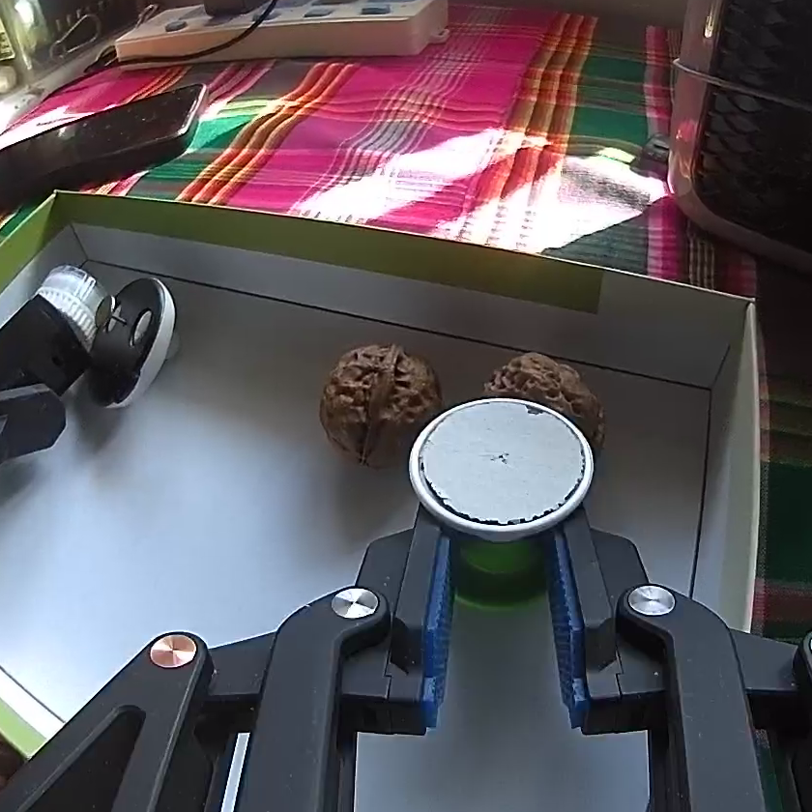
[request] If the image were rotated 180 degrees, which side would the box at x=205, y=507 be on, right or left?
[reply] Right.
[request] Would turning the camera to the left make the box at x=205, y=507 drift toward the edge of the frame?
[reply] No.
